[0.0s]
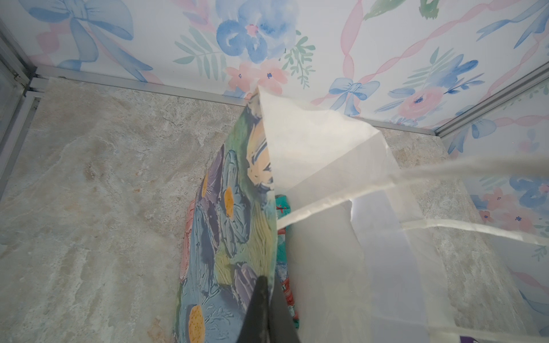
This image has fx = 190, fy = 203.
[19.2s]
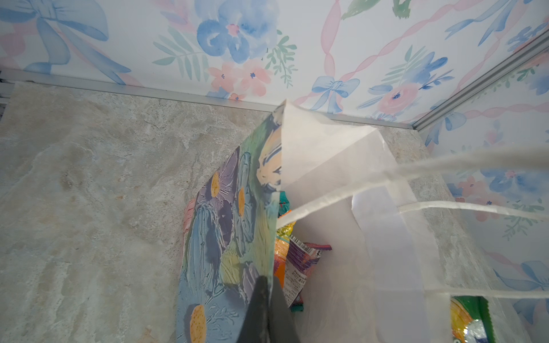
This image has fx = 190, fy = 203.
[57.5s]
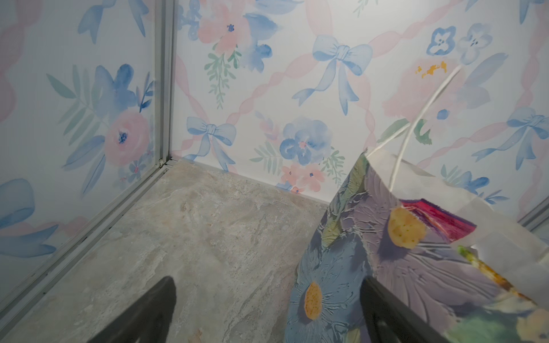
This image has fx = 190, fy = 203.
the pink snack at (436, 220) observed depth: 22cm
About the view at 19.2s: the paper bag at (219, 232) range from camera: 15cm
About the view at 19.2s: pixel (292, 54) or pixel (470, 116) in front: pixel (292, 54)
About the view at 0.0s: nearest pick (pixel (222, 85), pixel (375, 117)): pixel (222, 85)
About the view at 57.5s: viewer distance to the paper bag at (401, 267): 13cm
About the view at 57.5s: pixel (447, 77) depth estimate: 48cm
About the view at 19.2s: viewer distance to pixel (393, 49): 47cm
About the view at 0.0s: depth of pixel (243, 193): 11cm
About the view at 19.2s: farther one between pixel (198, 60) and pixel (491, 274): pixel (491, 274)
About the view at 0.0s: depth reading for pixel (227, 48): 38cm
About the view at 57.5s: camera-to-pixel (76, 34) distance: 27cm
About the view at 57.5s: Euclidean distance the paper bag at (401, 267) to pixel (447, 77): 58cm
